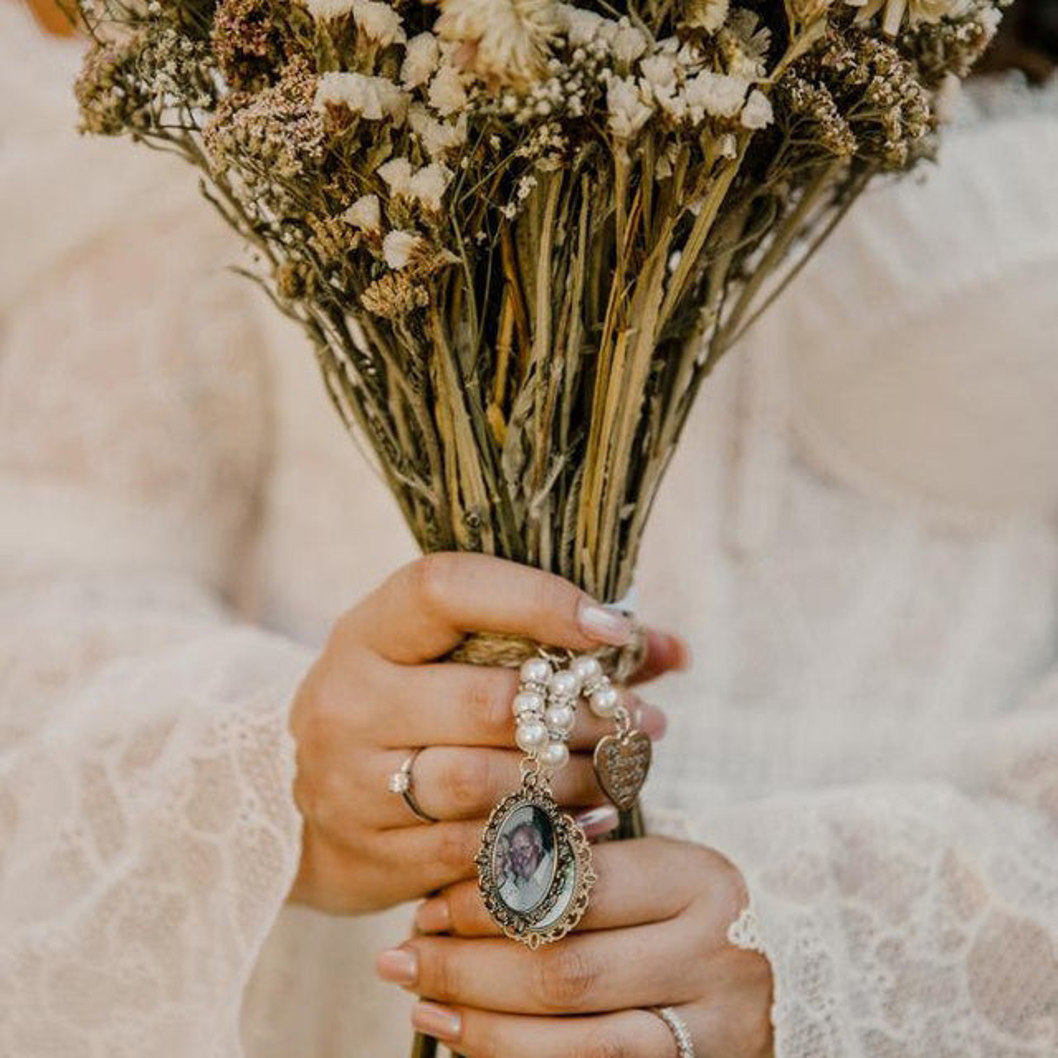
- Which is at a greater distance from the camera, the photograph of a person at (526, 858) or point (166, 452)?
- When the photograph of a person at (526, 858) and point (166, 452) are compared by camera distance, the farther is point (166, 452).
- Which is at a greater distance from the camera, point (938, 390) or the silver ring at (407, 787)?
- When point (938, 390) and the silver ring at (407, 787) are compared by camera distance, the farther is point (938, 390).
- Which is at a greater distance from the camera, the memorial photo charm at (534, 867) or point (78, 754)?
- When the memorial photo charm at (534, 867) and point (78, 754) are compared by camera distance, the farther is point (78, 754).
- Not the pixel distance, the real one: how far is the silver ring at (407, 787) from the photograph of a person at (526, 858)? Roughly is fine.
- The 3D distance between the silver ring at (407, 787) and the photograph of a person at (526, 858) comes to 4 cm.
- depth of the heart-shaped charm at (622, 766)
Roughly is fine.
- The camera sees the heart-shaped charm at (622, 766) at a depth of 45 cm.
